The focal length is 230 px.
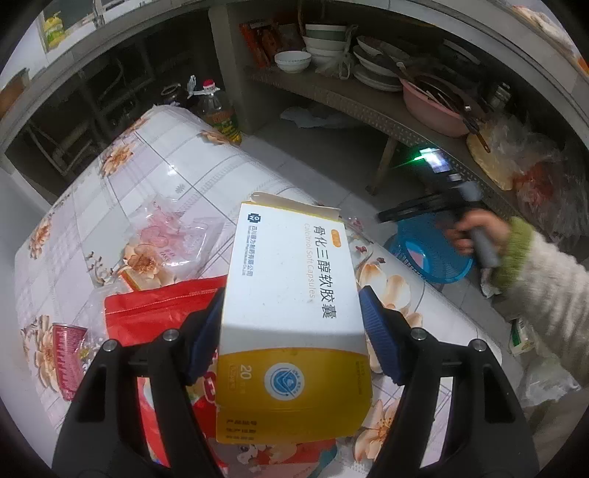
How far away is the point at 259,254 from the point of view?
0.115 m

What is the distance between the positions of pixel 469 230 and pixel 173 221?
0.390 m

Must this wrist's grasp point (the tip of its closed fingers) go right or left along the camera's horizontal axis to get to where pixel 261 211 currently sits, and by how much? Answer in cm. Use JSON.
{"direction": "left", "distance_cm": 2.0}

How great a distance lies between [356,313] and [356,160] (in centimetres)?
91.5

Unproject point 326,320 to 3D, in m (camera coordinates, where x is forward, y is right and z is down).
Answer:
(0.102, 0.015, 0.041)

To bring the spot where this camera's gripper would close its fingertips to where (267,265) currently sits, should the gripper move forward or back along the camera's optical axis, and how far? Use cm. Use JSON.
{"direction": "back", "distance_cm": 1.8}

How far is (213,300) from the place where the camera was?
0.098 m

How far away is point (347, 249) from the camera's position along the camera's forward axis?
13.8 cm

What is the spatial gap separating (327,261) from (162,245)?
204mm

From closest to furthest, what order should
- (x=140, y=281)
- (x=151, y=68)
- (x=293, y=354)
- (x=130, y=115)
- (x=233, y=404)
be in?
(x=233, y=404), (x=293, y=354), (x=140, y=281), (x=151, y=68), (x=130, y=115)

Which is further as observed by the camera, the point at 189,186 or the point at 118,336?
the point at 189,186

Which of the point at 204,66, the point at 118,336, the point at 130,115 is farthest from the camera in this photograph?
the point at 204,66

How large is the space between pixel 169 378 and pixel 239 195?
22.9 cm

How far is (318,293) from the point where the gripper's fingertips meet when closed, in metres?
0.024

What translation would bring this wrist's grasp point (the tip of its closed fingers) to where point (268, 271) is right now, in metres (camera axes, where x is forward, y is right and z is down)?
(-0.021, -0.013, -0.016)

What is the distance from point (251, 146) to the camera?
97.9 cm

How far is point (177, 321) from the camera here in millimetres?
145

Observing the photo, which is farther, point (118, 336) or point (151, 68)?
point (151, 68)

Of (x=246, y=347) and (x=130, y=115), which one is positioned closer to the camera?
(x=246, y=347)

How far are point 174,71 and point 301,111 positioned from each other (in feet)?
2.551

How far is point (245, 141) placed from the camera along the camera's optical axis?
0.993 meters

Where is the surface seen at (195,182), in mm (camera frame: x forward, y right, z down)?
(272, -132, -68)

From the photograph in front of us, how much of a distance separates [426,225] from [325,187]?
0.406m

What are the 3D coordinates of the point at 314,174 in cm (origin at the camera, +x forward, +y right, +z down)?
(88.7, 7.4, -24.1)

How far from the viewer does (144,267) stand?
22.0 centimetres

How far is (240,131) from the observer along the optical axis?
1.016 m

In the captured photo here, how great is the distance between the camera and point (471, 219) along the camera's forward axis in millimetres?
233
